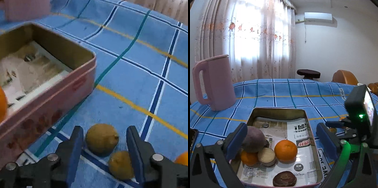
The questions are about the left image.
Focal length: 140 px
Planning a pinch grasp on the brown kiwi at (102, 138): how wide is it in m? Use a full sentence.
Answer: To fit around the brown kiwi at (102, 138), the fingers should spread 0.028 metres.
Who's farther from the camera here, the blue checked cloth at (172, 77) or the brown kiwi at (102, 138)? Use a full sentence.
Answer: Of the blue checked cloth at (172, 77) and the brown kiwi at (102, 138), the one farther from the camera is the blue checked cloth.
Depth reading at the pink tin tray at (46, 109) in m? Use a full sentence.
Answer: Measured from the camera, the pink tin tray at (46, 109) is 0.112 metres away.
